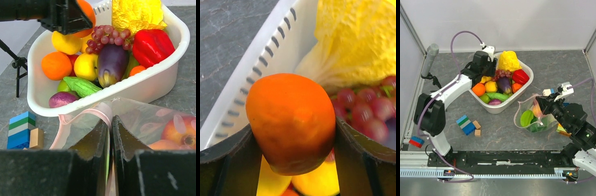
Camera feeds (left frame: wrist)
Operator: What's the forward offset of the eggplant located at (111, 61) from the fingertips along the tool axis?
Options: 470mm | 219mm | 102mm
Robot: 219mm
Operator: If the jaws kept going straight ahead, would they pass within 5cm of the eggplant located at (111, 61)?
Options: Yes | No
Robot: No
